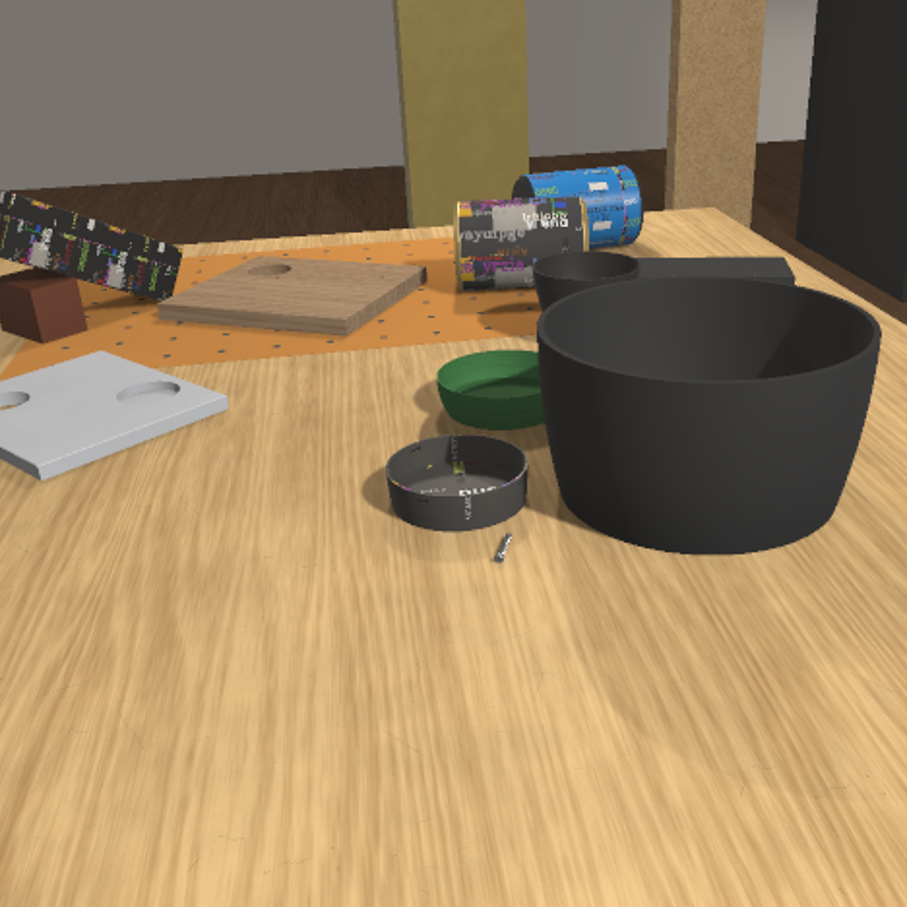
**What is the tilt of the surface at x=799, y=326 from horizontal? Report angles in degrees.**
87

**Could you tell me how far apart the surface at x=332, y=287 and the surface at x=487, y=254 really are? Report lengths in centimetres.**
13.3

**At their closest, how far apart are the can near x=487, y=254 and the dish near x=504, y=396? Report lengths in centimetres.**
18.6

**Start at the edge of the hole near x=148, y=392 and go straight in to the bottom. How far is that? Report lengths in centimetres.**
0.6

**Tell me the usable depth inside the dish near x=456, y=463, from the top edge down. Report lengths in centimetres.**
1.5

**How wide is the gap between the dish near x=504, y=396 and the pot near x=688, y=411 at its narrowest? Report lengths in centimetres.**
3.5

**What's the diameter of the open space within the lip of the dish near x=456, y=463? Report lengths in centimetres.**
7.1

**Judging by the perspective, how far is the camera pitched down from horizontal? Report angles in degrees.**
25

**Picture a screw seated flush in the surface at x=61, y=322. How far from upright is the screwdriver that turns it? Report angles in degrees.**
90

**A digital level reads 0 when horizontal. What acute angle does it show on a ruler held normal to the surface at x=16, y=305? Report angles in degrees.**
0

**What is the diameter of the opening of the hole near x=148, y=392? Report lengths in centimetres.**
4.0

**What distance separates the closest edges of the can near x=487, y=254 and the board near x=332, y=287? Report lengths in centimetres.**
2.8

